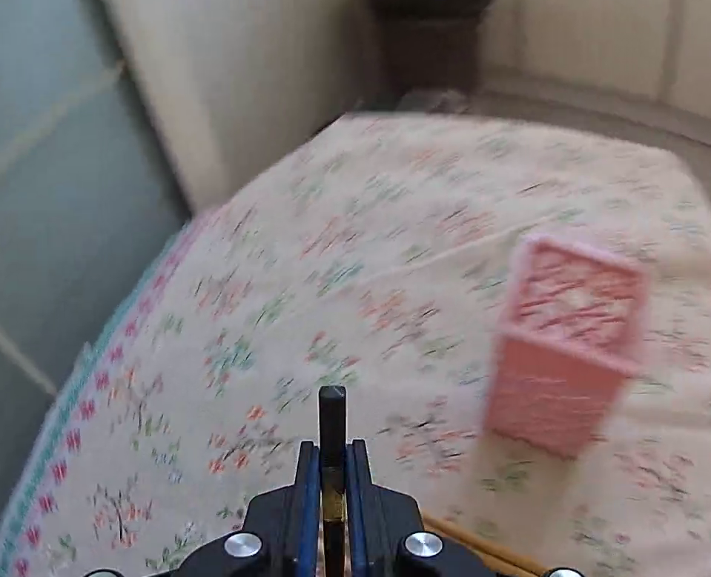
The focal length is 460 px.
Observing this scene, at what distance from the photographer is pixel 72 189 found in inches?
14.00

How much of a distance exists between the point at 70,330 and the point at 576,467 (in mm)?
430

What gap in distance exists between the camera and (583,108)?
1.090 m

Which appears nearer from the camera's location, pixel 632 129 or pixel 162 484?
pixel 162 484

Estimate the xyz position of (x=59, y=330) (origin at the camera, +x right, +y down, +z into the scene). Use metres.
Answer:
(-0.271, 0.031, 0.355)

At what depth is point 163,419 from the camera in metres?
0.307

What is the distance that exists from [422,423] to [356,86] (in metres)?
1.032

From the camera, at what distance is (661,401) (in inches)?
10.31

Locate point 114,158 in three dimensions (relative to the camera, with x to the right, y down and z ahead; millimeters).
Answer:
(-237, -137, 399)

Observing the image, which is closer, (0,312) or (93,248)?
(0,312)

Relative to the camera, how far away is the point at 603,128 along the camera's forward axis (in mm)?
1022

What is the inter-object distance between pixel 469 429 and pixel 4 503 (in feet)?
1.302

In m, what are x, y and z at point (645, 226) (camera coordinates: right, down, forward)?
(0.275, -0.067, 0.370)

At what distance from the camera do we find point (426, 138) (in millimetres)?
507

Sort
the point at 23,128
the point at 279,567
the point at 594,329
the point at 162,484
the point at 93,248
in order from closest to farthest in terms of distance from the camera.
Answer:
the point at 279,567 < the point at 594,329 < the point at 162,484 < the point at 23,128 < the point at 93,248

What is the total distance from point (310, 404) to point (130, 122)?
1.122ft

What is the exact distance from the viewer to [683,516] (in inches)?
8.07

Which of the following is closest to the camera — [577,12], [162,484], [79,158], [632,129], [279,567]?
[279,567]

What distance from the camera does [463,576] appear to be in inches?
2.37

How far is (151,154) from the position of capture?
44.7 cm

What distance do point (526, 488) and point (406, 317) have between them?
0.154 metres

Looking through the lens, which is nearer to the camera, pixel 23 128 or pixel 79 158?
pixel 23 128

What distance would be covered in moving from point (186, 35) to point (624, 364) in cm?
66.4
